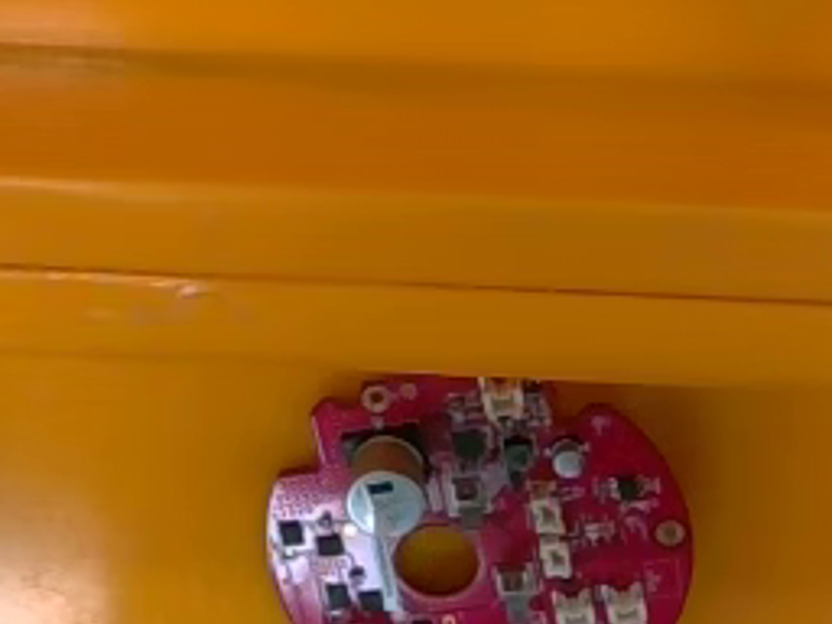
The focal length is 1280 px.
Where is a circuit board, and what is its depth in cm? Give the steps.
Pixel: (411, 537)
Edge pixels: (271, 552), (690, 552)
Apparent size = 690 - 271 = 419 px
True size ~ 9.0 cm
Depth = focal length * true size / apparent size = 1280 * 9.0 / 419 = 27.5 cm
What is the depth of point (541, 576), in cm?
27.6
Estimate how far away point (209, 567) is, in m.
0.288
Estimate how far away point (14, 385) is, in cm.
27.4
